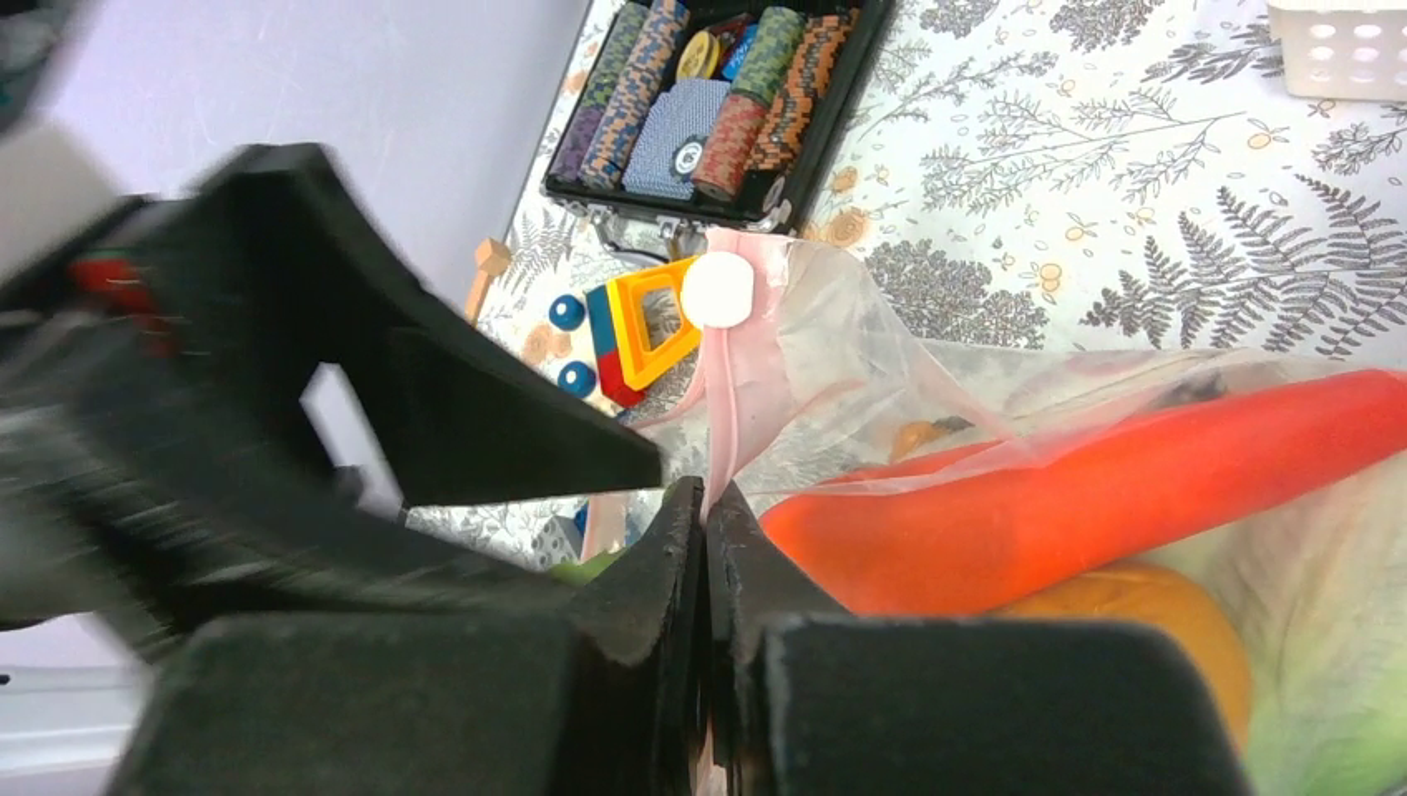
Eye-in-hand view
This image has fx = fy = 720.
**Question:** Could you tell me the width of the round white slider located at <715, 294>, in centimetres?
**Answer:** About 1.5 centimetres.

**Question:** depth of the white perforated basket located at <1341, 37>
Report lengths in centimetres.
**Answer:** It's about 29.1 centimetres away.

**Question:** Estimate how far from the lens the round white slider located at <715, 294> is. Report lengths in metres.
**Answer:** About 0.148 metres.

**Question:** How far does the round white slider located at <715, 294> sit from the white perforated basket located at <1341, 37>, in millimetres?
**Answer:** Approximately 321 millimetres.

